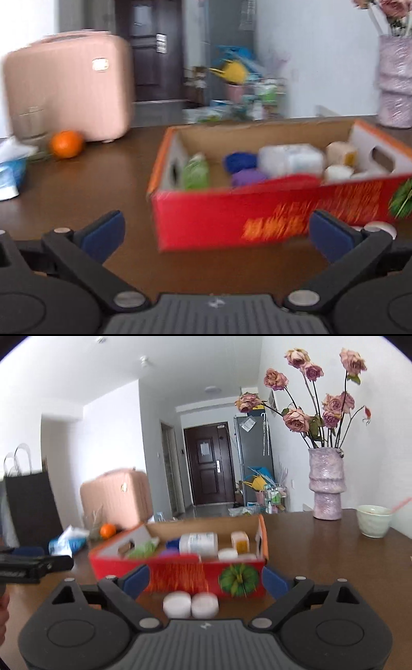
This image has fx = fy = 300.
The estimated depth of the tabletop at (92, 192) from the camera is 0.44 m.
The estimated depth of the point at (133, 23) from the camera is 4.41 m.
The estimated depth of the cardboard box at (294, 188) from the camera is 0.28 m.
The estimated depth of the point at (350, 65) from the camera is 1.24 m.
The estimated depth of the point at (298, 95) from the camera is 1.99 m.
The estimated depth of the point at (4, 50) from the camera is 2.33 m.
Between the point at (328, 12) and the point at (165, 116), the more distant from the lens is the point at (165, 116).
